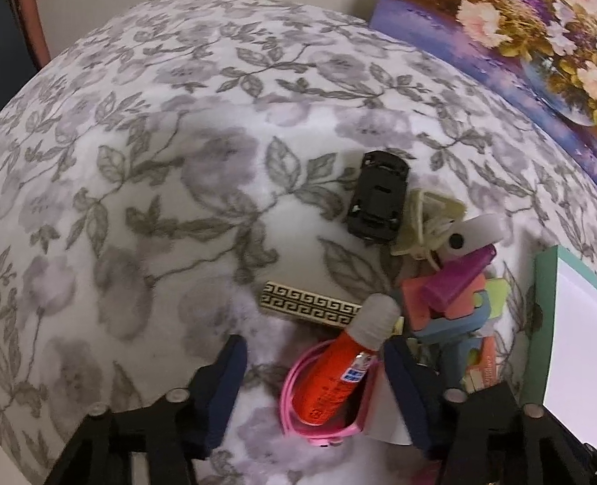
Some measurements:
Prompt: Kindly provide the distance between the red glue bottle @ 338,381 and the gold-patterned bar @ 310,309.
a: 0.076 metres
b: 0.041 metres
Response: b: 0.041 metres

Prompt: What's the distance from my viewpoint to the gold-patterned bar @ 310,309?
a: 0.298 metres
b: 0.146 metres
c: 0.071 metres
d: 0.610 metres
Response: b: 0.146 metres

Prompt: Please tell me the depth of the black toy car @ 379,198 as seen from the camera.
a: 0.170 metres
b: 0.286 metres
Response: a: 0.170 metres

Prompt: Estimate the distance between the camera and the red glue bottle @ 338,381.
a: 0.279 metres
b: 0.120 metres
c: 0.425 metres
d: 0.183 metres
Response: b: 0.120 metres

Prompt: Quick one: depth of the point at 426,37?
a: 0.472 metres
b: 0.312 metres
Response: b: 0.312 metres

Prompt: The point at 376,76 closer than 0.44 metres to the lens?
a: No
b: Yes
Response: b: Yes

